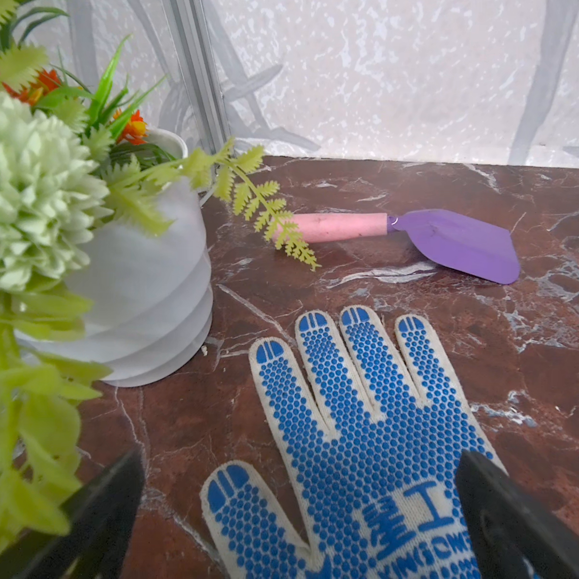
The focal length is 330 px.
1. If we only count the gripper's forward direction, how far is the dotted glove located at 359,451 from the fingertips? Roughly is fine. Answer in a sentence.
In the pointing direction, the distance still to close between the jaws and the dotted glove located at 359,451 is 53 mm.
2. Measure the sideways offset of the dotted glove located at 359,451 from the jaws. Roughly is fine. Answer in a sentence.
With respect to the gripper tips, the lateral displacement of the dotted glove located at 359,451 is 33 mm right.
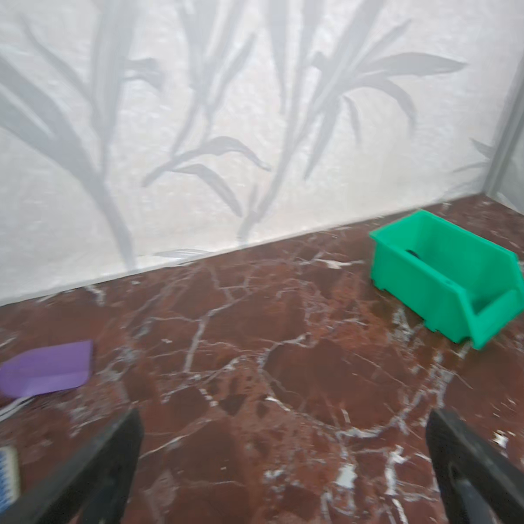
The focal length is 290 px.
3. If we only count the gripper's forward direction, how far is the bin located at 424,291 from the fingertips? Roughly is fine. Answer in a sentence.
In the pointing direction, the distance still to close between the jaws and the bin located at 424,291 is 258 mm.
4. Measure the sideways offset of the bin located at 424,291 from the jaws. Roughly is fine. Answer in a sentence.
With respect to the gripper tips, the lateral displacement of the bin located at 424,291 is 185 mm right.
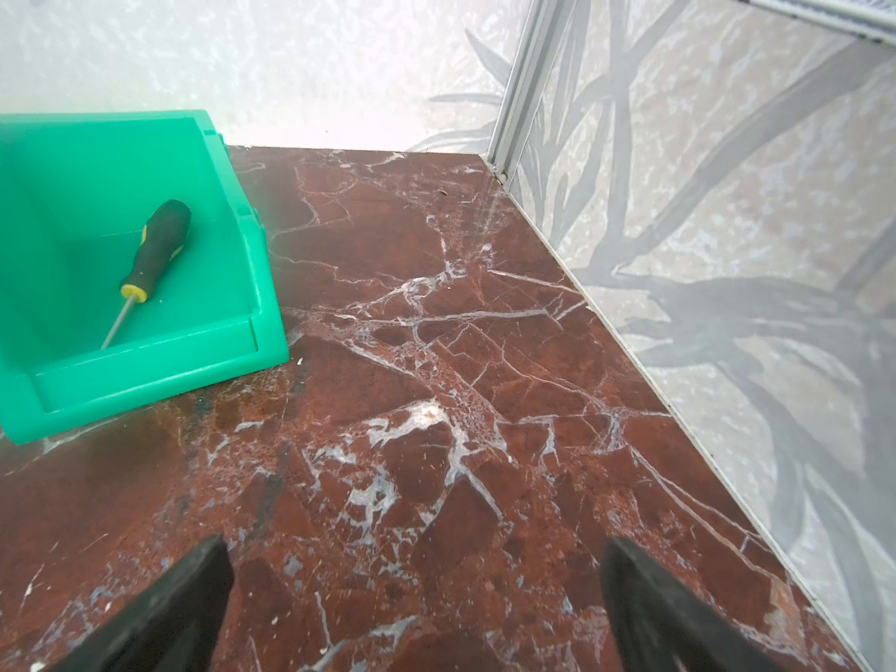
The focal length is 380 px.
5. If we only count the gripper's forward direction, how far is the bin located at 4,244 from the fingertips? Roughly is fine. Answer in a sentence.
In the pointing direction, the distance still to close between the jaws and the bin located at 4,244 is 123 mm.
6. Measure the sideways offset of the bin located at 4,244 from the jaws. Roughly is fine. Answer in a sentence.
With respect to the gripper tips, the lateral displacement of the bin located at 4,244 is 195 mm left.
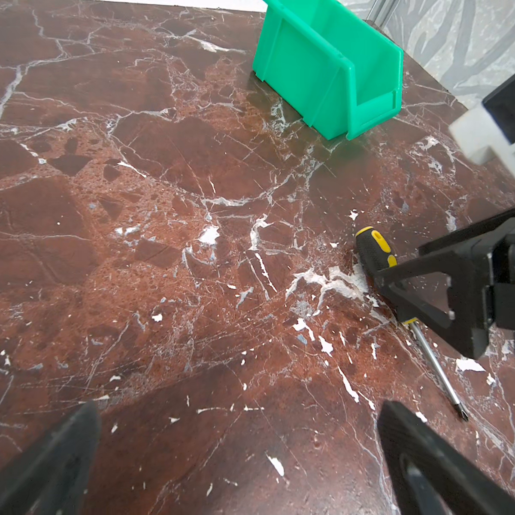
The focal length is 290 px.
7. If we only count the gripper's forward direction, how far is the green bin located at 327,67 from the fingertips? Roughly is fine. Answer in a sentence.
In the pointing direction, the distance still to close between the jaws and the green bin located at 327,67 is 297 mm.
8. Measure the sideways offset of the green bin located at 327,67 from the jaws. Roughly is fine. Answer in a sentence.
With respect to the gripper tips, the lateral displacement of the green bin located at 327,67 is 100 mm right.
